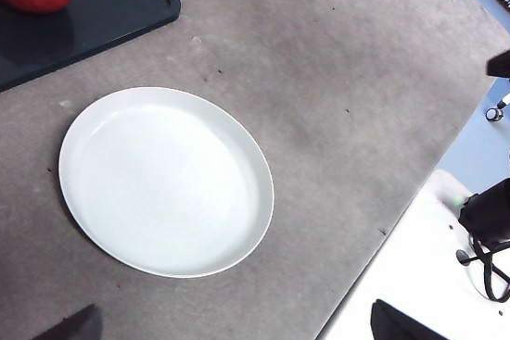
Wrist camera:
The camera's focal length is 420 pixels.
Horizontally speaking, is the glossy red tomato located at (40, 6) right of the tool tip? Nope
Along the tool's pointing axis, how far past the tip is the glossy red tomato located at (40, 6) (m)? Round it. 0.31
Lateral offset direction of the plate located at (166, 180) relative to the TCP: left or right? left
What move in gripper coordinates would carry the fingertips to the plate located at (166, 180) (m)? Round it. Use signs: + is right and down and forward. -0.06, 0.03, 0.26
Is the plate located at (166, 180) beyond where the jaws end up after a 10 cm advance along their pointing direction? Yep
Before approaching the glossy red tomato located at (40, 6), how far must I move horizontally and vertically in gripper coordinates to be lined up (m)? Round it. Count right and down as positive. -0.18, -0.11
